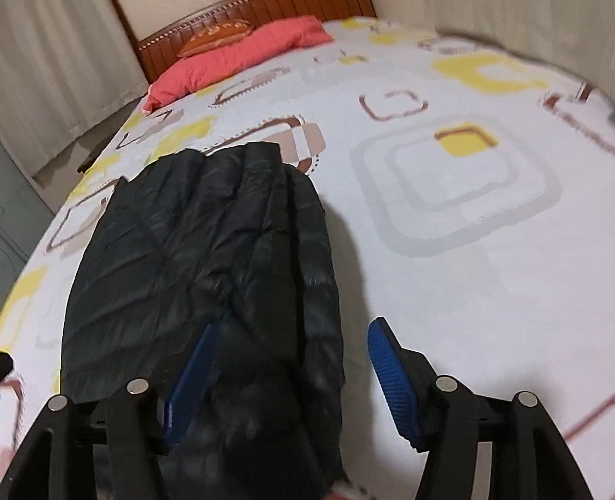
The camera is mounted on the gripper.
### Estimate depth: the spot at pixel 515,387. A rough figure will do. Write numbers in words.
sixteen centimetres

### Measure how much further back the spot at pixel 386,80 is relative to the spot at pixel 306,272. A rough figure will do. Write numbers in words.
thirty-six centimetres

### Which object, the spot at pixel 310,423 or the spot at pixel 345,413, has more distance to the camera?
the spot at pixel 345,413

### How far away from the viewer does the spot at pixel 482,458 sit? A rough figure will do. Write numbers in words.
thirteen centimetres

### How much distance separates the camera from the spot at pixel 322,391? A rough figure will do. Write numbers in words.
fourteen centimetres

